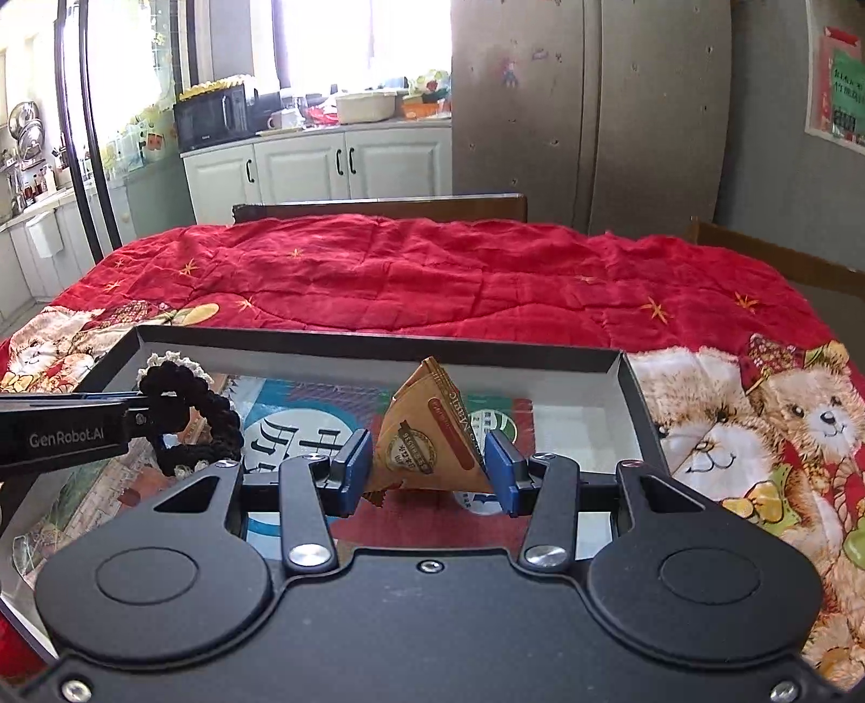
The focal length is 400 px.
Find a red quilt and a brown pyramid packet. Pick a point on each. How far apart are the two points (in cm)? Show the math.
Red quilt: pixel (743, 377), depth ≈ 22.1 cm
Brown pyramid packet: pixel (425, 448), depth ≈ 13.0 cm
Offset in the image plane ≈ 22.4 cm
Depth offset = 22.1 - 13.0 = 9.1 cm
Total distance = √(offset in the image plane² + depth offset²) = √(22.4² + 9.1²) = 24.2 cm
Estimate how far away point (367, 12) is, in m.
1.502
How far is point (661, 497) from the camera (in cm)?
7.3
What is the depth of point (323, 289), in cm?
33.9
